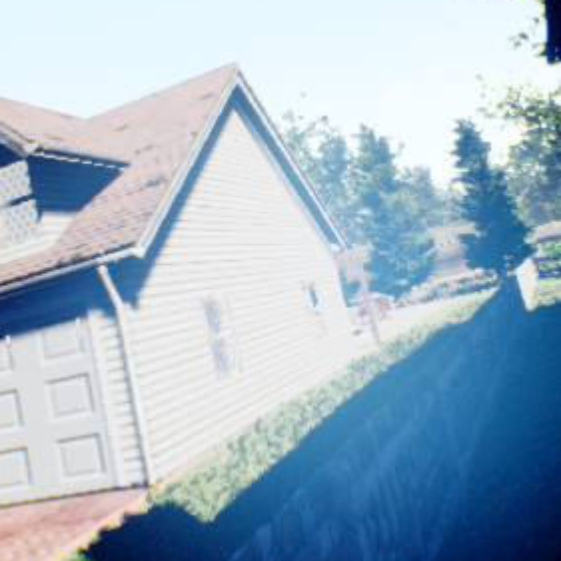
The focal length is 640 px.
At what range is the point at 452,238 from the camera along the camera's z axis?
6510 centimetres

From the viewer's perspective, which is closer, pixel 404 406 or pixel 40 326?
pixel 404 406

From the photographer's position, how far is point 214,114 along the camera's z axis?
13.3 metres

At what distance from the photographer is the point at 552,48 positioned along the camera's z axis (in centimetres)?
1530

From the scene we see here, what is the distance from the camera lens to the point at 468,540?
4940 millimetres

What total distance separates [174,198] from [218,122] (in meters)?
3.18

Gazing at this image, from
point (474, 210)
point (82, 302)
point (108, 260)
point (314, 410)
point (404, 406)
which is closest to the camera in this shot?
point (404, 406)

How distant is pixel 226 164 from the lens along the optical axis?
14194mm

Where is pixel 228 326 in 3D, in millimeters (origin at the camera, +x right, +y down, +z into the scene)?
(-1001, 824, 12911)

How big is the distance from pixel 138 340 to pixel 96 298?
0.97 m

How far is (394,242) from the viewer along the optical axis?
47038 millimetres

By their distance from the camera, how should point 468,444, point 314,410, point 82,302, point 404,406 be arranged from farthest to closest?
point 314,410 → point 82,302 → point 468,444 → point 404,406

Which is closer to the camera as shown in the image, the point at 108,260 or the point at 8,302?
the point at 108,260

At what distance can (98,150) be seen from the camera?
38.9 feet

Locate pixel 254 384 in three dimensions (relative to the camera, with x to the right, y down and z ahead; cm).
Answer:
(-49, 198, 1320)

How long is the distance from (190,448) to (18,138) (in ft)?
18.7

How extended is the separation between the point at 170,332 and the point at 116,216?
6.97 feet

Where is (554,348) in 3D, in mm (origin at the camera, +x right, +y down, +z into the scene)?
(5222, 1233, 12176)

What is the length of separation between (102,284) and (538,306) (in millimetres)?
16296

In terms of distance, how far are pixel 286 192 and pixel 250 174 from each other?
207 cm

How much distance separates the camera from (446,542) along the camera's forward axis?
16.4 feet

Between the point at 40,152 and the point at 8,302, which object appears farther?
the point at 8,302

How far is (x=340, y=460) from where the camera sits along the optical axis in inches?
137
